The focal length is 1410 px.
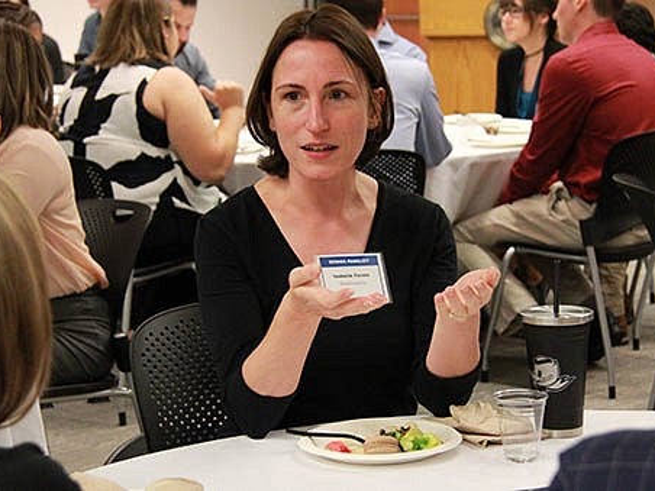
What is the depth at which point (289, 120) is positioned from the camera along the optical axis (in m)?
2.71

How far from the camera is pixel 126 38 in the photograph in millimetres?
5151

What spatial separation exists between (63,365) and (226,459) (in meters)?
1.72

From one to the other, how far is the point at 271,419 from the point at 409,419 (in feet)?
0.74

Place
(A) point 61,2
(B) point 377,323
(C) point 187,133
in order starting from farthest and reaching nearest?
1. (A) point 61,2
2. (C) point 187,133
3. (B) point 377,323

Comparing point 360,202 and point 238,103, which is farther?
point 238,103

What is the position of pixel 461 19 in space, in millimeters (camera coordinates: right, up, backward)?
(859, 1448, -9017)

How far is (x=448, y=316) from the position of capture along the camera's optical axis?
7.70ft

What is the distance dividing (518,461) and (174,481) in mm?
529

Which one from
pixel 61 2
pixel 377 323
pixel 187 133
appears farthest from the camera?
pixel 61 2

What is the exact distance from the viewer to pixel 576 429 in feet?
7.22

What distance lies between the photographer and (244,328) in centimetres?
251

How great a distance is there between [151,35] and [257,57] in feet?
21.7

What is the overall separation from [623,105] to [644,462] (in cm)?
423

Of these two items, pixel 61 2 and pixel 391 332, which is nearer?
pixel 391 332

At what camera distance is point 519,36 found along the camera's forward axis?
6.98m

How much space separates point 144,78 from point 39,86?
1.11 metres

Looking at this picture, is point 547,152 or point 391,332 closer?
point 391,332

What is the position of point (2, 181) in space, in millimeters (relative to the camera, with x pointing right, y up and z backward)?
(-330, 65, -1425)

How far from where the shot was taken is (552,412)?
2.19m

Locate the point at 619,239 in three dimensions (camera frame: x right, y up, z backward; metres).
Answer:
(1.09, 0.02, -5.25)

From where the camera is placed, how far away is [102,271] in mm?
3934

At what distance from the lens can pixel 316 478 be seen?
6.68 ft
